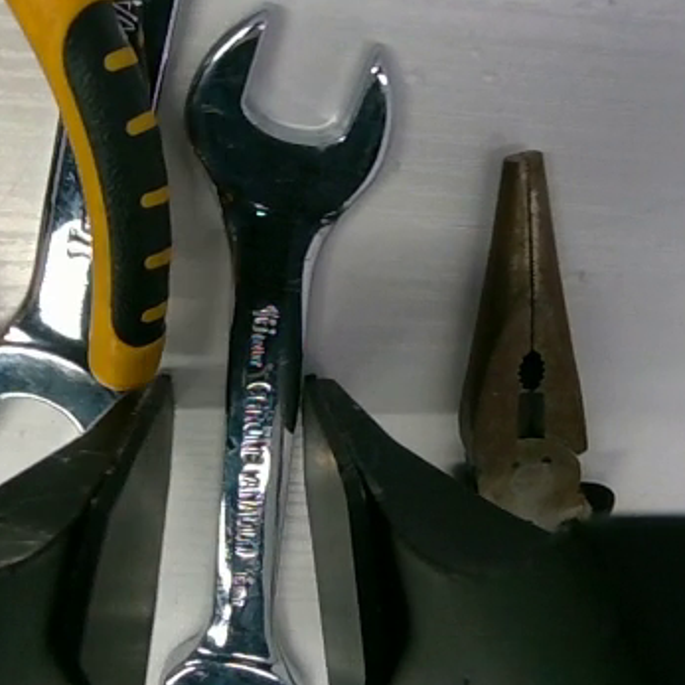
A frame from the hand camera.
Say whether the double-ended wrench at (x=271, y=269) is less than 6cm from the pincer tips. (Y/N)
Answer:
Y
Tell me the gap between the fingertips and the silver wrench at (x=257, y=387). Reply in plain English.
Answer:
The gap from the gripper tips to the silver wrench at (x=257, y=387) is around 1.0cm.
